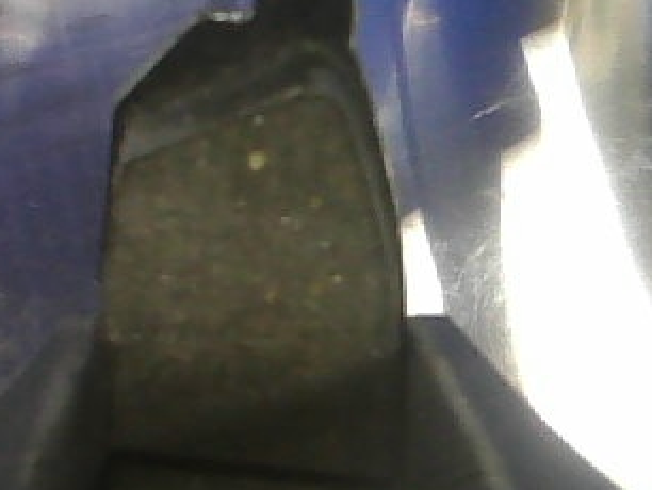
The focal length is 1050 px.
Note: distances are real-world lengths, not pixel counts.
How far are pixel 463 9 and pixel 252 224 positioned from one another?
1.572 ft

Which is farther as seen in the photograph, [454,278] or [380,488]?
[454,278]

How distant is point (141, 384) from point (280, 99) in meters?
0.033

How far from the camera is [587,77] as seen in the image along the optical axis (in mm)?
526

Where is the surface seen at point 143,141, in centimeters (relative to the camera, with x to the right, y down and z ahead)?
(-1.9, -1.0, 10.6)

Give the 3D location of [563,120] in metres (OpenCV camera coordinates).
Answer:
(0.112, -0.059, 0.502)

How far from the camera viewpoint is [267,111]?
0.340 feet

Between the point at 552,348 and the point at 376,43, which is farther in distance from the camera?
the point at 376,43

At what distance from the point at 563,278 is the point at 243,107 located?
346mm

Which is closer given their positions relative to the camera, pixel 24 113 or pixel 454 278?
pixel 454 278

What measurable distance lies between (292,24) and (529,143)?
397 millimetres

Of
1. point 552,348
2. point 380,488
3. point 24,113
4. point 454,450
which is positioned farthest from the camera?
point 24,113

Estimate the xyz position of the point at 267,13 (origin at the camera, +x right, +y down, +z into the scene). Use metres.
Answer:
(-0.006, -0.023, 0.105)

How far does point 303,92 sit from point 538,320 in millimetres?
328

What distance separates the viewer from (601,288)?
43.1cm

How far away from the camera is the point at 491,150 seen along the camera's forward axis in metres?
0.483

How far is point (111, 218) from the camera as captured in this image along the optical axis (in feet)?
0.353

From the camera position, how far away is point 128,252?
108 millimetres

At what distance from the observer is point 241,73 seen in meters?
0.105

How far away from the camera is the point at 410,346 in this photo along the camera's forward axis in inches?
4.43

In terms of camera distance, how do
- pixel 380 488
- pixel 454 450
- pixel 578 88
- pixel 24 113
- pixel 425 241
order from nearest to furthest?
1. pixel 454 450
2. pixel 380 488
3. pixel 425 241
4. pixel 24 113
5. pixel 578 88

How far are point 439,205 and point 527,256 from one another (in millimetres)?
43

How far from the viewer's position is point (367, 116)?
0.350 ft
